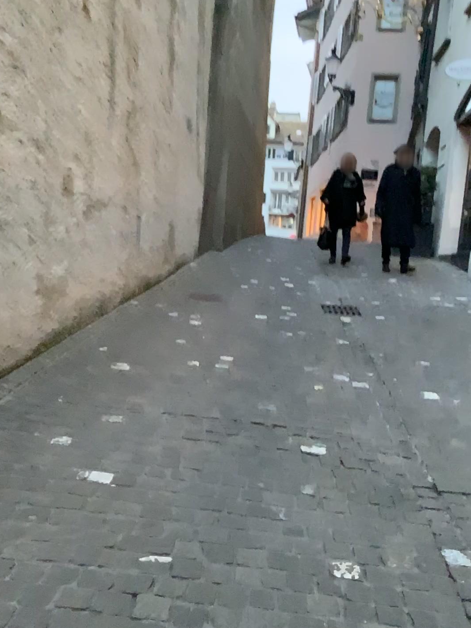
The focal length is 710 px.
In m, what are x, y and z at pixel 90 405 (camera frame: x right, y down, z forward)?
(-0.72, 0.46, 3.49)

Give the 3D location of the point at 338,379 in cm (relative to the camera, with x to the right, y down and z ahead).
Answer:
(65, 41, 443)

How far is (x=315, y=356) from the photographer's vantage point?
4919mm

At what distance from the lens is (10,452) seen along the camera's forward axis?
2.87m

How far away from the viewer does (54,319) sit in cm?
438

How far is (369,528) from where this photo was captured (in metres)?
2.56

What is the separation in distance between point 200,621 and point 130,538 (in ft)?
1.53

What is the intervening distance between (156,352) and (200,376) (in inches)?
20.1

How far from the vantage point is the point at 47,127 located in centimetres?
402

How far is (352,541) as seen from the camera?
96.6 inches

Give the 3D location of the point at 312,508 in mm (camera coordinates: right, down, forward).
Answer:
(291, 736, 2668)

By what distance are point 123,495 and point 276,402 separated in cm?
140

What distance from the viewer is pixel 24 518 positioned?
236cm

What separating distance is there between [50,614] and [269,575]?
680 mm

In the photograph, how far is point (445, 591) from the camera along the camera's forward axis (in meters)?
2.21

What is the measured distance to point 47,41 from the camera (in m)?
3.99
